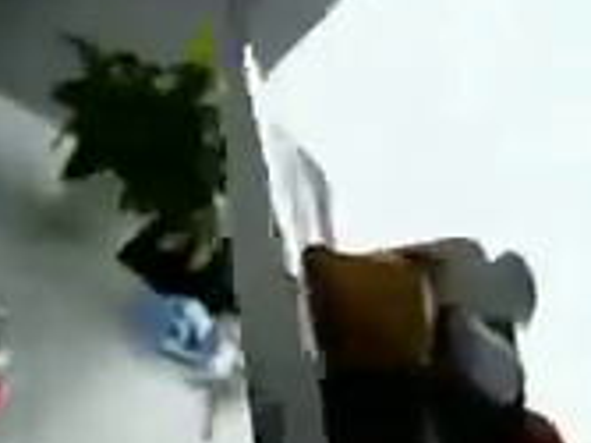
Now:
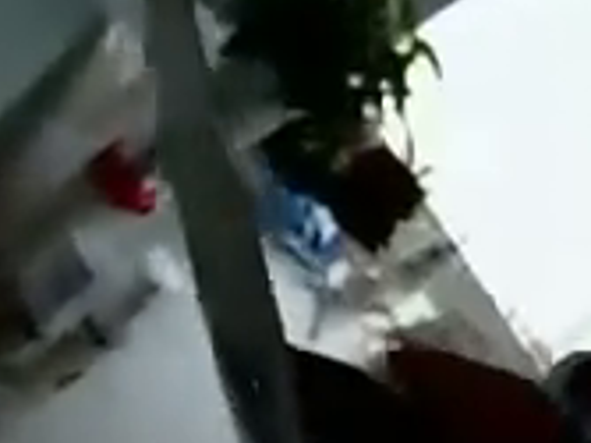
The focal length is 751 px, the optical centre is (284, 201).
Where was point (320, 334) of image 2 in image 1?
[214, 432]
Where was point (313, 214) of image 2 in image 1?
[185, 312]
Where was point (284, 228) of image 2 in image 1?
[160, 333]
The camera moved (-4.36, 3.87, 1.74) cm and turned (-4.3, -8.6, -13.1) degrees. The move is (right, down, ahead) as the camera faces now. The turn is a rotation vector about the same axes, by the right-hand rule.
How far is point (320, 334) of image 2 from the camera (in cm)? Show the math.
Same point in image 1: (214, 432)
Lens distortion: too large to triangulate
Depth by eye ~ 90.3 cm
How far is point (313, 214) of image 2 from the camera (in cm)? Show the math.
Same point in image 1: (185, 312)
Lens distortion: small
Without the rotation = (185, 312) rotated by (4.3, 8.6, 13.1) degrees = (282, 242)
Disparity in x = 282 - 313 = -31 px
Pixels from centre = 282 - 284 = -2 px
Depth = (focal length * move right - pixels from centre * move ahead) / disparity = (751 * (-4.36) - (-2) * 1.74) / (-31) = (-3274.36 - (-3.48)) / (-31) = -3270.88 / (-31) = 105.5 cm
